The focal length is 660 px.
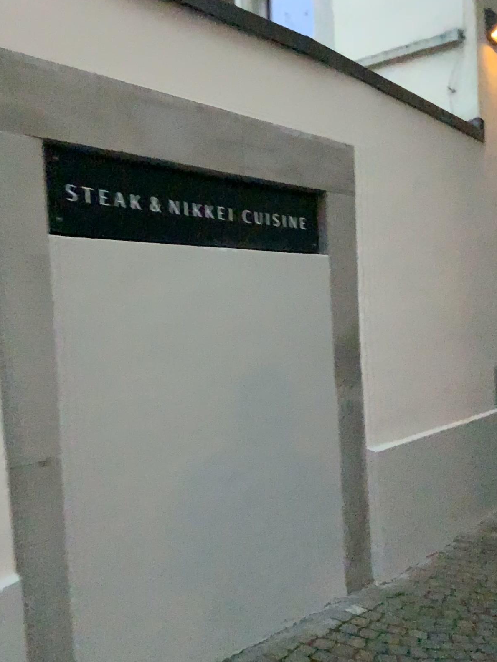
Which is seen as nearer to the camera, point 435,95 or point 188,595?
point 188,595

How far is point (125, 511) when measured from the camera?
2.21 m

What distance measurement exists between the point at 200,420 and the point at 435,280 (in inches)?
85.9

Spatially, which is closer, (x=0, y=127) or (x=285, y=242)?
(x=0, y=127)

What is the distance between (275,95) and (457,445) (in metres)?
2.49

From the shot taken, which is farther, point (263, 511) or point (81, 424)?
point (263, 511)

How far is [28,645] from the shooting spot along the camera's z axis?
1.94 m

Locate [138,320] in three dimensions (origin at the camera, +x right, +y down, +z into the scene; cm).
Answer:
(-38, -4, 228)

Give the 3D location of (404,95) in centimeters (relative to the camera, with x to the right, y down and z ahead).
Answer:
(89, -135, 384)

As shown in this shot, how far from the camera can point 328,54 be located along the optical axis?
3163 mm

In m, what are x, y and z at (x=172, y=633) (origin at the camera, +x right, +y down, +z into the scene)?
(-0.27, 1.08, 2.35)

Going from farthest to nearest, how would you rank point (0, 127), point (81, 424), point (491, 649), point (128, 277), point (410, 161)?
point (410, 161) → point (491, 649) → point (128, 277) → point (81, 424) → point (0, 127)

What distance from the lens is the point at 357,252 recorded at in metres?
3.29

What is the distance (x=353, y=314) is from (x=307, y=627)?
1.43m

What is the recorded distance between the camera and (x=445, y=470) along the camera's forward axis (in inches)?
159

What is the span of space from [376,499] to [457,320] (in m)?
1.57

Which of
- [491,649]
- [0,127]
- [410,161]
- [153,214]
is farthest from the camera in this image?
[410,161]

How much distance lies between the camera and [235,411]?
8.61 feet

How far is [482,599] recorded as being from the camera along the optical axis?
301 centimetres

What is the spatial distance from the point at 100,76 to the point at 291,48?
1.08 m

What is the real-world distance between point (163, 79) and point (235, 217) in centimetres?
60

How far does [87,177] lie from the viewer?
220 cm

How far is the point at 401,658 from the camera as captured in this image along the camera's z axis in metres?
2.49
